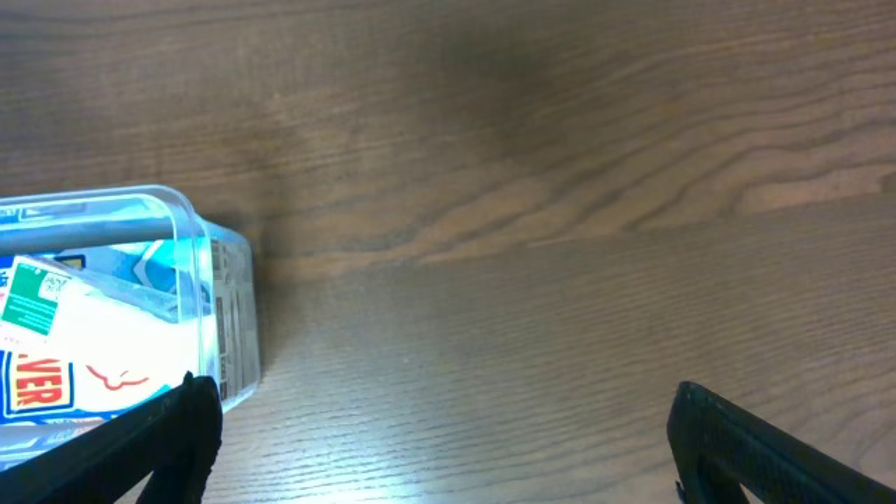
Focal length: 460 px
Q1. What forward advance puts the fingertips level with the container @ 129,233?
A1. 17.7 cm

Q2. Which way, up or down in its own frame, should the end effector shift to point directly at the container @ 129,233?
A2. down

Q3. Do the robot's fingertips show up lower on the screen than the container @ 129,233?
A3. yes

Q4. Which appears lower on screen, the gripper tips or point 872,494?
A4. point 872,494

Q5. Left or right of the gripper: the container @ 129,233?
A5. left

